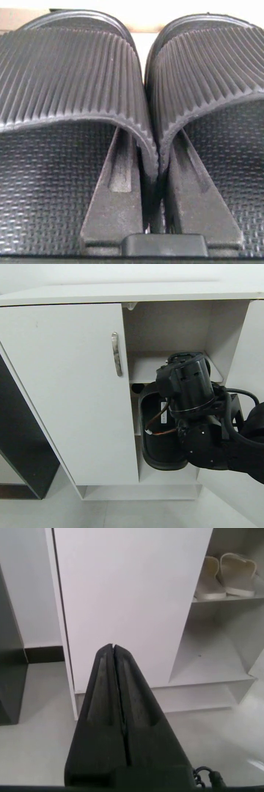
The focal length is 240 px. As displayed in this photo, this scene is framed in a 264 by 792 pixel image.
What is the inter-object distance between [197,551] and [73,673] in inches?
13.96

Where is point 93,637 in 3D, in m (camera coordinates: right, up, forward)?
(-0.081, 0.046, 0.499)

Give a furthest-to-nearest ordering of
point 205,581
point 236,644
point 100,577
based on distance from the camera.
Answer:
point 236,644 > point 205,581 > point 100,577

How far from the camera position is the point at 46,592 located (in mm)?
703

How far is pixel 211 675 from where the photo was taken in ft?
2.321

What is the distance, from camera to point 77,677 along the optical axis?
578 mm

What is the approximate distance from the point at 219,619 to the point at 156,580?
47.2 cm

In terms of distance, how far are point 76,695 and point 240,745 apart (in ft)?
1.588

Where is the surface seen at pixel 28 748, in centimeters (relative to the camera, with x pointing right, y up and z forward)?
(-29.4, -25.3, 64.8)

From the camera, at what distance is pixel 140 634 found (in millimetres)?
522

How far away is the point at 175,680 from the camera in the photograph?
684 mm

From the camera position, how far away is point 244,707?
2.671 feet

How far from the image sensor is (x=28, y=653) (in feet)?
2.748

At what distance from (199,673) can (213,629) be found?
198 millimetres

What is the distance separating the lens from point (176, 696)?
2.587 ft

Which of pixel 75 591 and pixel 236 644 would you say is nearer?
pixel 75 591

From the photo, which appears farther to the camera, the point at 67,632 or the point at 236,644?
the point at 236,644

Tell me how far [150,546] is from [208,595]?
0.213 meters

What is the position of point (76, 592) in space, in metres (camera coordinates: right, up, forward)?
(-0.098, 0.119, 0.417)

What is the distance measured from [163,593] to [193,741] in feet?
1.500

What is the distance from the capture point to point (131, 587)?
0.438 m

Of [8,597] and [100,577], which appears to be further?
[8,597]

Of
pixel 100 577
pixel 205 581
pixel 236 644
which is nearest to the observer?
pixel 100 577
